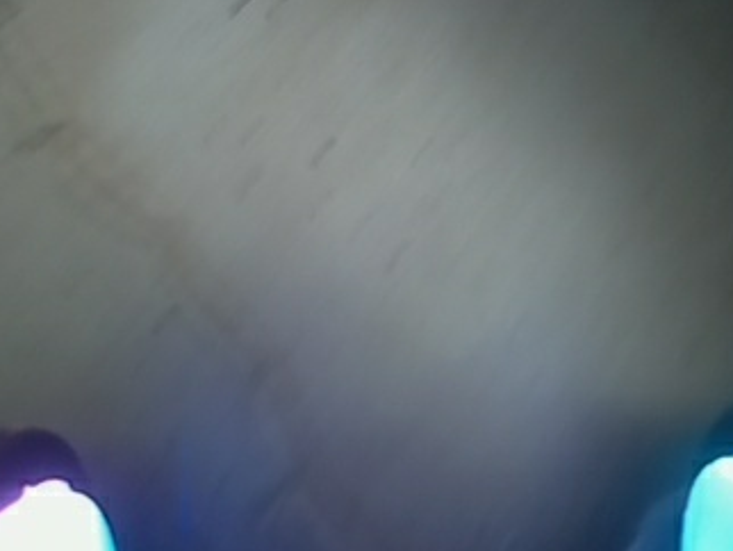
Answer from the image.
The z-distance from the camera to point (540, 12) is 91 mm.
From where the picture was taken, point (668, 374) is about 92 mm away.
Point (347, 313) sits 91 mm from the camera.
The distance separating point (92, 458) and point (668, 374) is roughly 70 mm.
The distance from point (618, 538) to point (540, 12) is 64 mm.
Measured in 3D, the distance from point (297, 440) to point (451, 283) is 26 mm.
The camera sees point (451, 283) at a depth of 91 mm.
